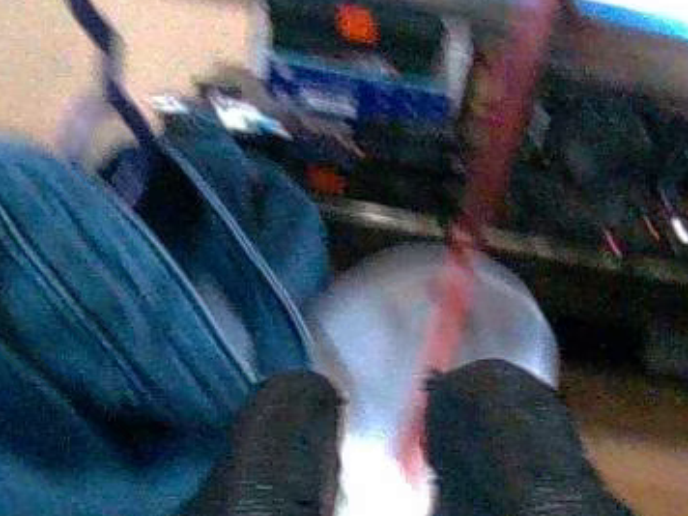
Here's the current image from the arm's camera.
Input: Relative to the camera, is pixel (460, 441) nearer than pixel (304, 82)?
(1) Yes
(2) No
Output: 1
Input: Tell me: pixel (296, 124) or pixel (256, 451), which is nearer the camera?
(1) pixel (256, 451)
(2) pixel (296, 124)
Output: 1
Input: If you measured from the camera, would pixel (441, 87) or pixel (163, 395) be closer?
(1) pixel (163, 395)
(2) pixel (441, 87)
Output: 1
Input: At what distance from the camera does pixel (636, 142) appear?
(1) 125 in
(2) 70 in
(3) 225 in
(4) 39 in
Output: 4
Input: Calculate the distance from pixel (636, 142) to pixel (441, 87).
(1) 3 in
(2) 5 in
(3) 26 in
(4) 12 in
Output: 4
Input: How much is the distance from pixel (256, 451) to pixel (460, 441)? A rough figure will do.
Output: 1 in
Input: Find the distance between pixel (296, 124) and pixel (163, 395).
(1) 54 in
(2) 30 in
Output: 2
